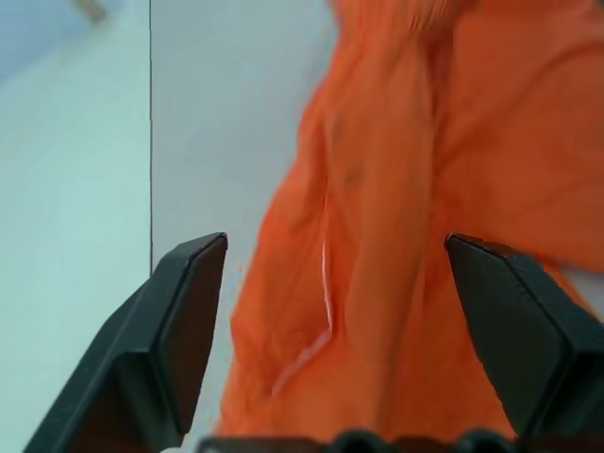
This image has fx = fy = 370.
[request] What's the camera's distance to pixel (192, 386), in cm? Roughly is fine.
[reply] The camera sees pixel (192, 386) at a depth of 7 cm.
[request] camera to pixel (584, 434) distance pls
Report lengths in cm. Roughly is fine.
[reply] The estimated depth of pixel (584, 434) from the camera is 6 cm.
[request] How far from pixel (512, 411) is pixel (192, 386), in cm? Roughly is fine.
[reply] The real-world distance between pixel (192, 386) and pixel (512, 411) is approximately 6 cm.
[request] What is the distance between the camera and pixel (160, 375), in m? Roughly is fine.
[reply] The camera is separated from pixel (160, 375) by 0.06 m.
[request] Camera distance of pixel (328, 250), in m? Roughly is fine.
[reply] The distance from the camera to pixel (328, 250) is 0.20 m.
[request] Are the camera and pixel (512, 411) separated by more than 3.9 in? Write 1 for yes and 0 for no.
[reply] 0
